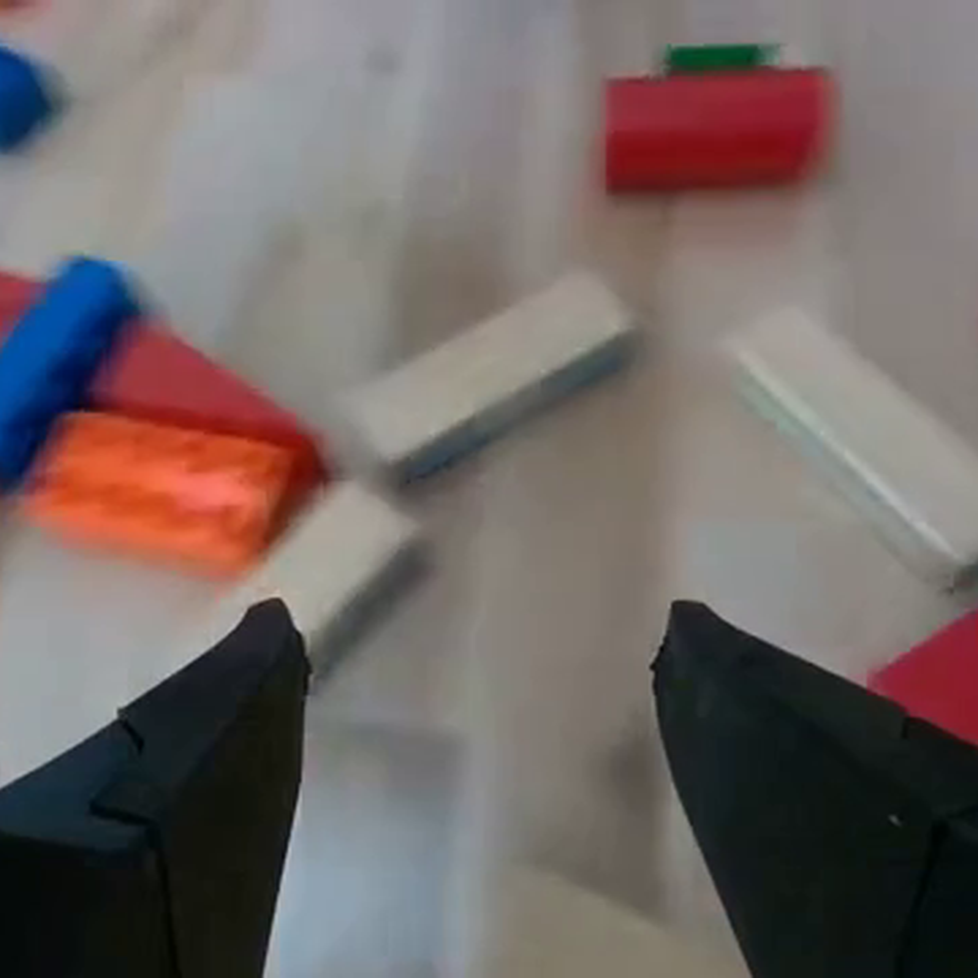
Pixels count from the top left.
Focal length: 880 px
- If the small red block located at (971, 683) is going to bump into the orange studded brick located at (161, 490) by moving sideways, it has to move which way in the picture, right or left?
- Left.
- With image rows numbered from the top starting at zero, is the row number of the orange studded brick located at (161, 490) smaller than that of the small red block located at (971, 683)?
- Yes.
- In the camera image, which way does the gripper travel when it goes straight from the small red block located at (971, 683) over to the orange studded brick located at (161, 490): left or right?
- Left.
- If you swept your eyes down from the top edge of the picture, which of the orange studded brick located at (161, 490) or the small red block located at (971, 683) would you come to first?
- The orange studded brick.
